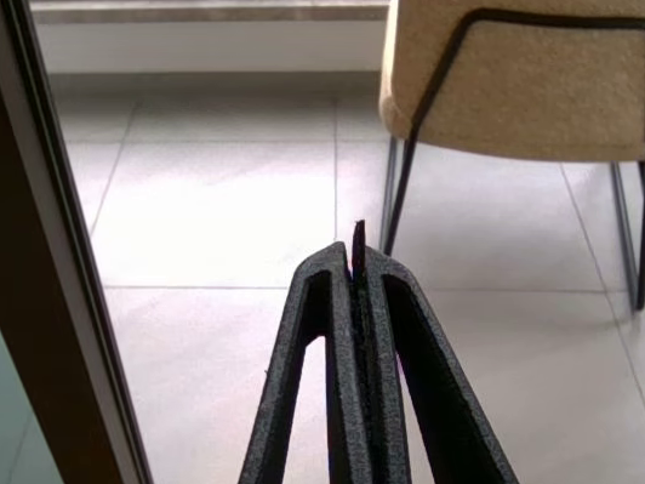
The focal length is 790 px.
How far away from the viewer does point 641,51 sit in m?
1.353

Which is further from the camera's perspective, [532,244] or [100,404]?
[532,244]

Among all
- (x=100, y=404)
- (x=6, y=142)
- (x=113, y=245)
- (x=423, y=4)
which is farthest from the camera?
(x=113, y=245)

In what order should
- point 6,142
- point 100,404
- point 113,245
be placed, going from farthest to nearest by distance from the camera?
point 113,245 > point 100,404 > point 6,142

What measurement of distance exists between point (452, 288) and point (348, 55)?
909mm

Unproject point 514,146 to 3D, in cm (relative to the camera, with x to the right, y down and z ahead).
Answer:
(35.7, -17.6, 152.9)

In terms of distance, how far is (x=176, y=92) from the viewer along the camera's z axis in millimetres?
2373

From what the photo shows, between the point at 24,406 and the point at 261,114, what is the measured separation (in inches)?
59.30

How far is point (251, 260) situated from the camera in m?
1.829

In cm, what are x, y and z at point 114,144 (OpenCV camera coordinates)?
(-57.8, -26.1, 216.6)

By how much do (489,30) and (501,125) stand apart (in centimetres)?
20.3

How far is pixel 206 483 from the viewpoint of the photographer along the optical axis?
4.551 feet

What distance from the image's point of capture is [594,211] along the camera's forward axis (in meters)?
1.997

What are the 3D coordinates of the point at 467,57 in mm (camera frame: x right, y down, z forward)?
(244, -313, 1405)

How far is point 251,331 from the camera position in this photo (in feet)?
5.462

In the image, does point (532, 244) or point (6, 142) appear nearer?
point (6, 142)

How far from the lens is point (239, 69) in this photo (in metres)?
2.377

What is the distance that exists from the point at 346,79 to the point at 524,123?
3.340ft

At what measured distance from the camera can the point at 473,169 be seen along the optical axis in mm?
2113

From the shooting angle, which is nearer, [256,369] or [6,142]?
[6,142]

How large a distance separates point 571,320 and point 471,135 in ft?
1.582

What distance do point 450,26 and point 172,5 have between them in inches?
42.99

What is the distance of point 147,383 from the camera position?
1.549 m
